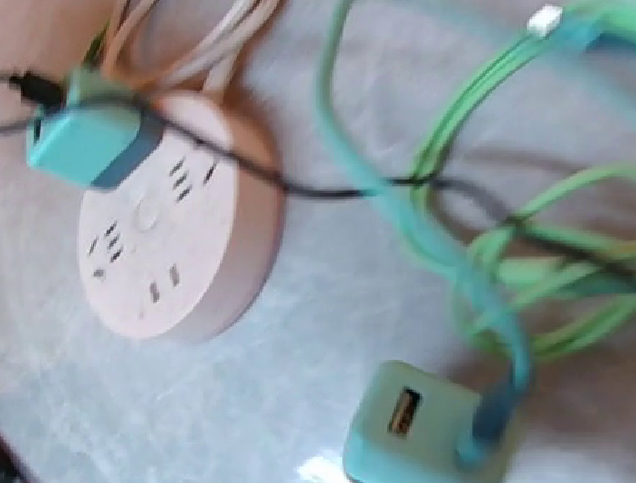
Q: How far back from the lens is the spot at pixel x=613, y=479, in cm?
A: The depth is 15.5 centimetres.
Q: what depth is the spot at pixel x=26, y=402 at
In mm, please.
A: The camera is 326 millimetres from the spot at pixel x=26, y=402.
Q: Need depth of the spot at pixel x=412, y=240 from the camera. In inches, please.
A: Maybe 8.1 inches.
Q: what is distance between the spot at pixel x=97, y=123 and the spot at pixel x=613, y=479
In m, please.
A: Roughly 0.219 metres in a straight line.
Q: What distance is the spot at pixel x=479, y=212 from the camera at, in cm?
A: Maybe 19.4 centimetres.
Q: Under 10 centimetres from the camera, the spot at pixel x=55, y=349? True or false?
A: false
